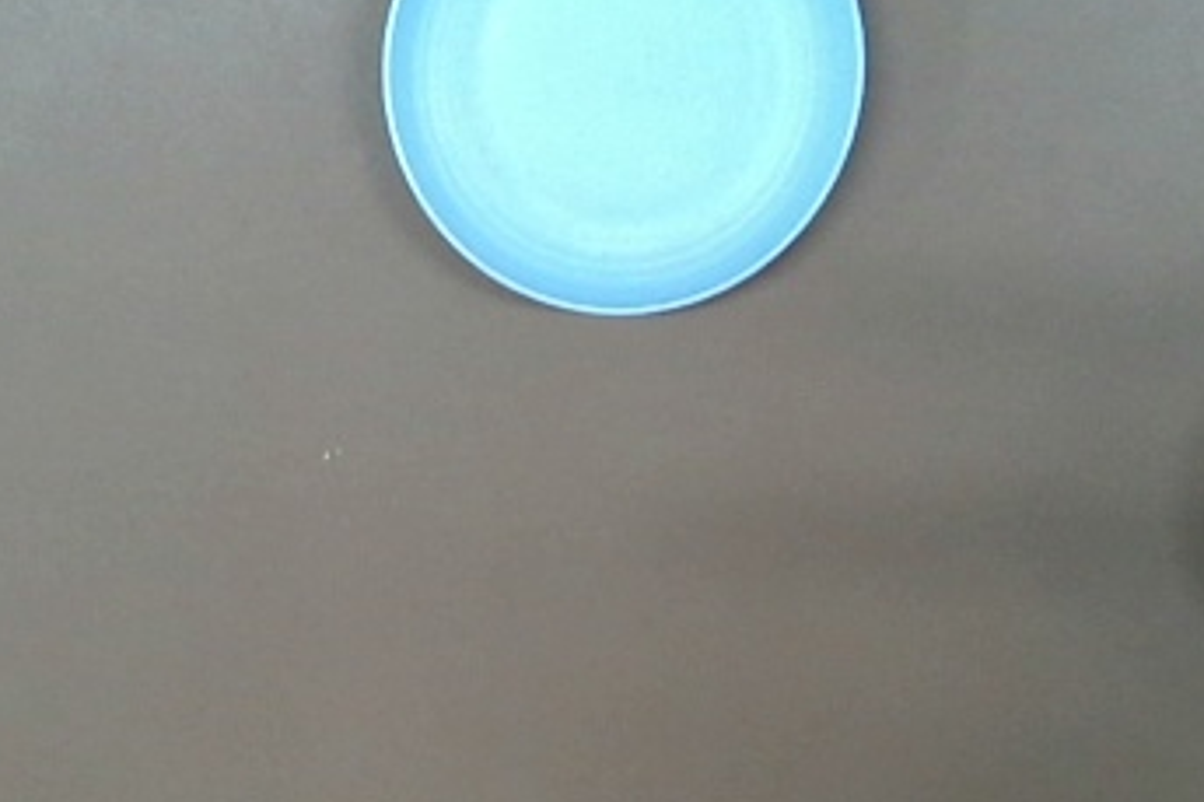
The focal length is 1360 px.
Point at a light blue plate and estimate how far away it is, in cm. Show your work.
Position in the image: (624, 29)
Edge pixels: (386, 68), (862, 68)
Size in pixels = 862 - 386 = 476 px
Physical size ≈ 19.9 cm
Distance = focal length · physical size / size in pixels = 1360 · 19.9 / 476 = 56.9 cm
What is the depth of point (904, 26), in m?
0.58
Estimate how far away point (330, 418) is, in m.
0.63
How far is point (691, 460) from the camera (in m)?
0.63
